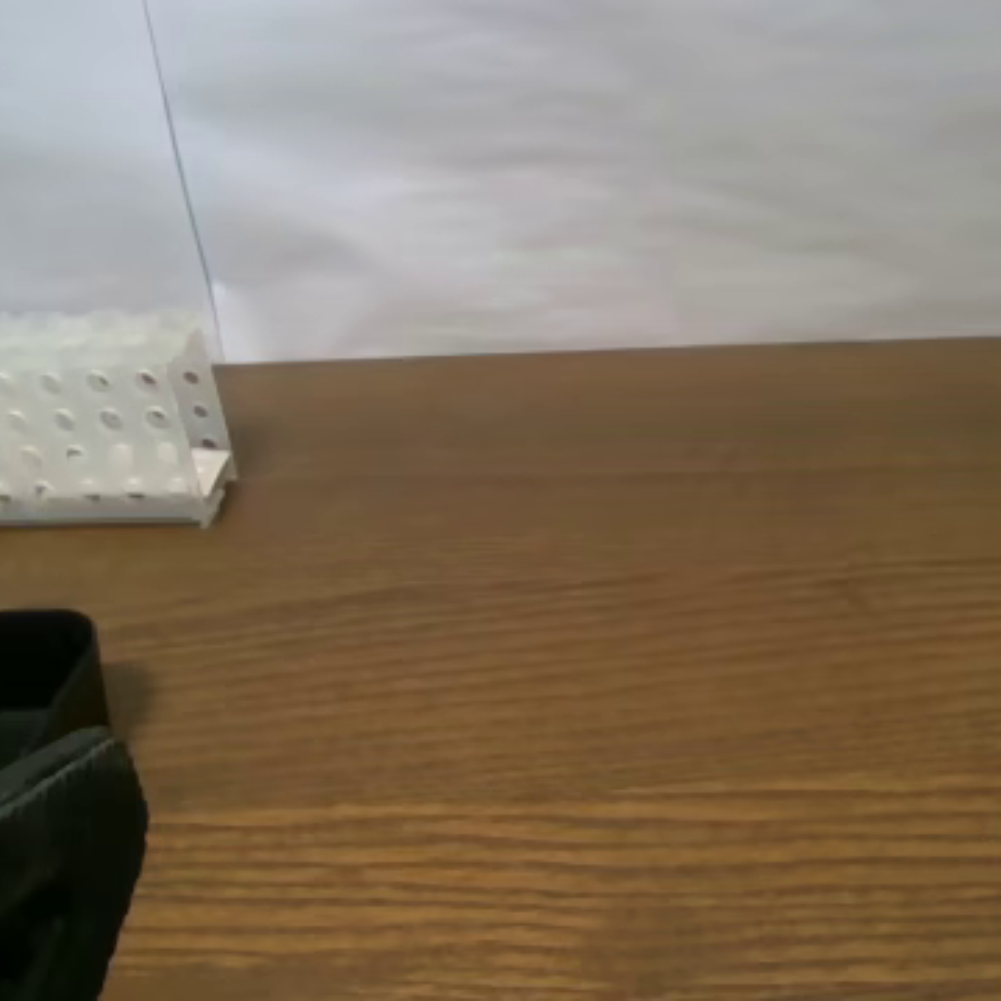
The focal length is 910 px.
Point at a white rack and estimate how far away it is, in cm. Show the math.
Position in the image: (20, 418)
Edges: (2, 315), (8, 523)
Span in the image = √((8 - 2)² + (523 - 315)²) = 208 px
Actual span ≈ 10.3 cm
Depth = focal length · actual span / span in the image = 910 · 10.3 / 208 = 45.1 cm
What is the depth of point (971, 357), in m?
0.612
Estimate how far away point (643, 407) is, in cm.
55.5
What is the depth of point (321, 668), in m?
0.365
